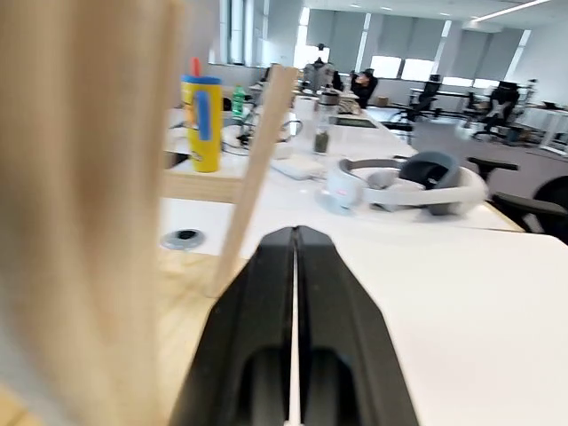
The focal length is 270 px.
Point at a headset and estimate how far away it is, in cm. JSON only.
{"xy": [430, 175], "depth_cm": 60.6}
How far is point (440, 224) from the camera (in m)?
0.502
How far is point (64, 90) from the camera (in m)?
0.064
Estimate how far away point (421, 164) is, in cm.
60.5
